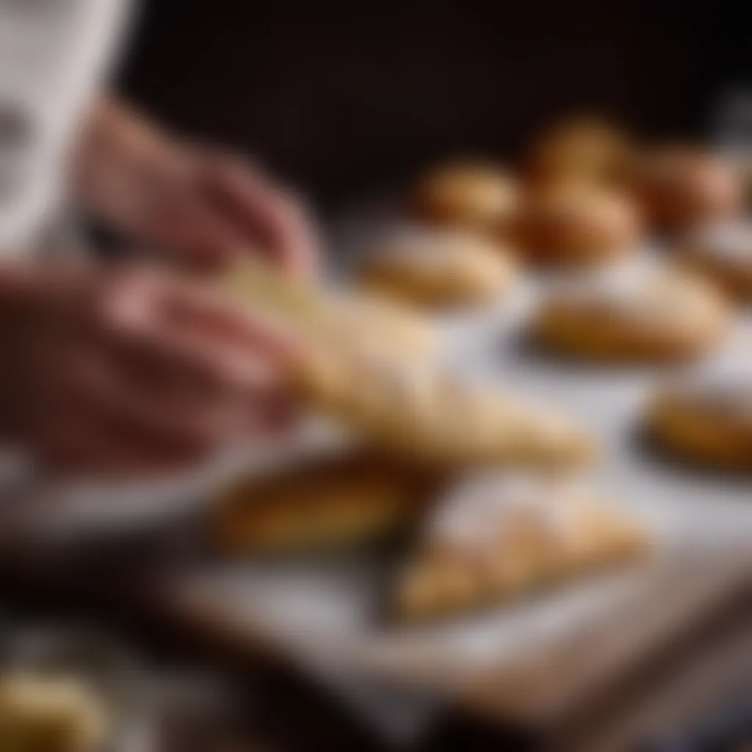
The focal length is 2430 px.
how long the pastry at pixel (407, 396) in real life
Report lengths in inches. Number only.
6.5
how long the round pastry at pixel (633, 318) in real life
Report lengths in inches. Number only.
3.8
please estimate depth for the round pastry at pixel (633, 318)
Report lengths in inches. Number only.
47.4
